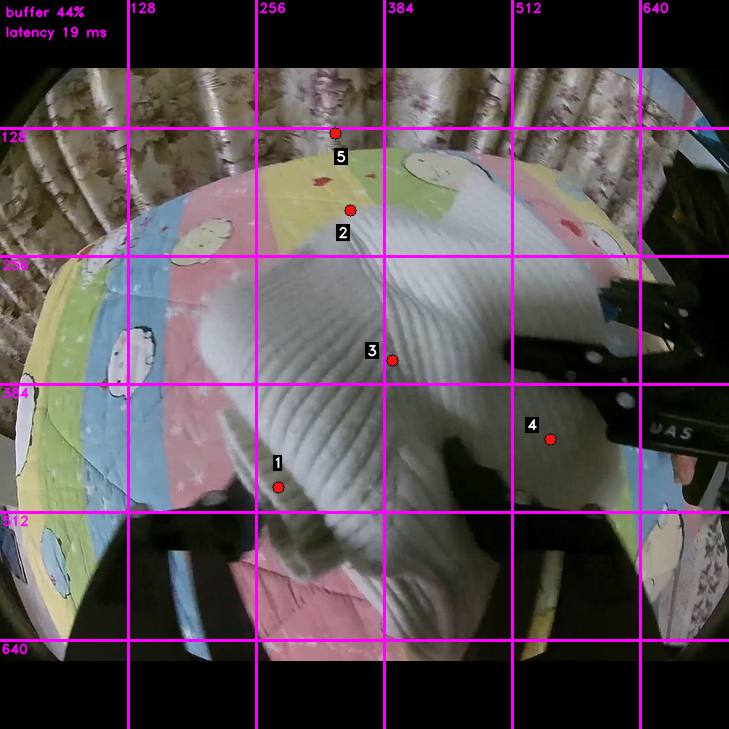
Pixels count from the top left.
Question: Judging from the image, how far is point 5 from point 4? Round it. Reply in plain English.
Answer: Straight-line distance, point 5 to point 4: 59 cm.

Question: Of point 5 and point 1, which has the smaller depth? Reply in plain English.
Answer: Of point 5 and point 1, the lower depth value goes to point 1.

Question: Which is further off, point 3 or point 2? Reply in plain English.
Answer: From the camera's viewpoint, the farther of point 3 and point 2 is point 2.

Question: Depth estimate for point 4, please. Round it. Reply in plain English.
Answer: Point 4 has a depth from the camera of 10 cm.

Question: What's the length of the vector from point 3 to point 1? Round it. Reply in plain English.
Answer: Taking depth into account, point 3 and point 1 are 6 cm apart.

